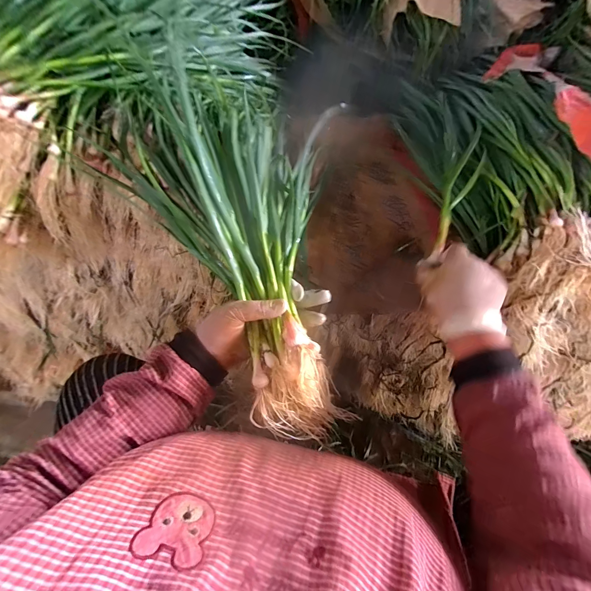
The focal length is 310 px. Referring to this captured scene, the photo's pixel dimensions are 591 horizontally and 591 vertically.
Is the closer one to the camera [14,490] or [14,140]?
[14,490]

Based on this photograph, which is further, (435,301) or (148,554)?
(435,301)

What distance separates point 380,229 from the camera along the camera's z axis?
0.509 m

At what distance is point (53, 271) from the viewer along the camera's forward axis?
0.603 metres

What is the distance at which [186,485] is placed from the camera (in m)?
0.250

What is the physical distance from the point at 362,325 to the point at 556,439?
1.149 ft

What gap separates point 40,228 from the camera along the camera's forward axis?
51.0cm

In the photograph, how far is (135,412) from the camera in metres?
0.322

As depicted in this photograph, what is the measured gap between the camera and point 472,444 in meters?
0.311

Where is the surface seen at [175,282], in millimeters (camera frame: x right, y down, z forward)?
(-243, -26, 628)

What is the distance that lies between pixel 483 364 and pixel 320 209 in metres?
0.341

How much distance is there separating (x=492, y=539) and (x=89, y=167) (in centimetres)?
67.5

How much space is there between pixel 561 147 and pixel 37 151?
793 millimetres

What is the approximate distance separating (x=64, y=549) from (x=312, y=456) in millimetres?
196

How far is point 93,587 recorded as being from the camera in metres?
0.181

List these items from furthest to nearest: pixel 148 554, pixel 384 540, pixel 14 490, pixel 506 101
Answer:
pixel 506 101 → pixel 14 490 → pixel 384 540 → pixel 148 554

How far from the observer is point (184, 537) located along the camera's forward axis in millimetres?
220

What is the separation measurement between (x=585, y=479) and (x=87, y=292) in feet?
2.599

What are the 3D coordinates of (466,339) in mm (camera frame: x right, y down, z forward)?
(186, 48, 338)

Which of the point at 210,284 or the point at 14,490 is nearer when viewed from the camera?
the point at 14,490

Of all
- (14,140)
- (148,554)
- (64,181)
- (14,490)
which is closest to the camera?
(148,554)

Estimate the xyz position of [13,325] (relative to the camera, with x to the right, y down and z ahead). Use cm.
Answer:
(-63.4, 6.7, 69.6)

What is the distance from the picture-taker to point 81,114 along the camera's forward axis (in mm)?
476
